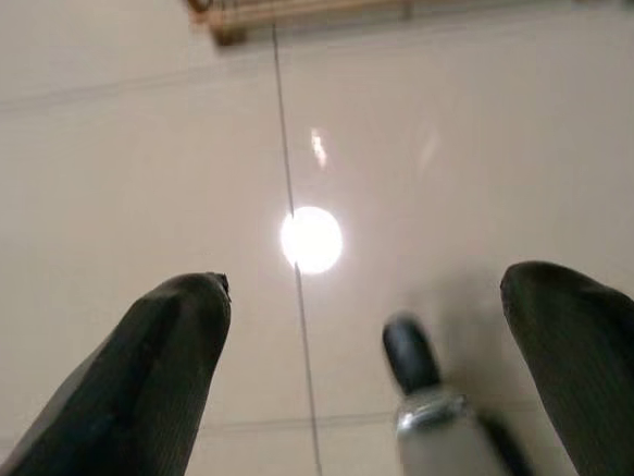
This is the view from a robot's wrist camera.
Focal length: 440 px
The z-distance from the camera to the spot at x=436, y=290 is 67.6 cm.
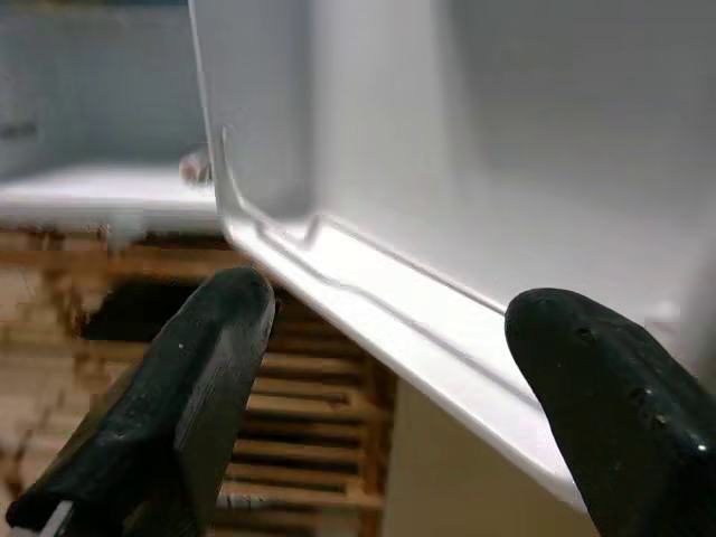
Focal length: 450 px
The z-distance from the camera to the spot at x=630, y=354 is 6.8 cm.
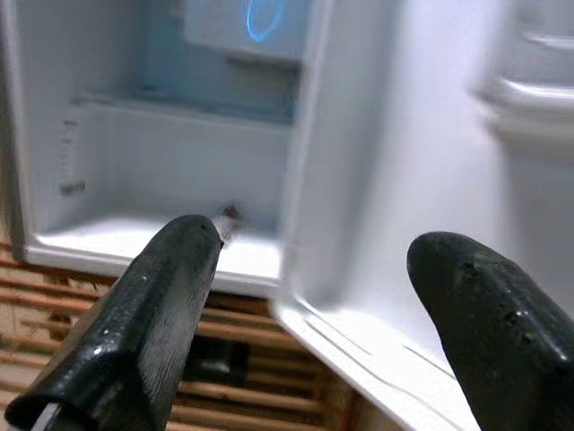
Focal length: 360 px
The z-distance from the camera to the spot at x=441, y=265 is 8.5 cm.
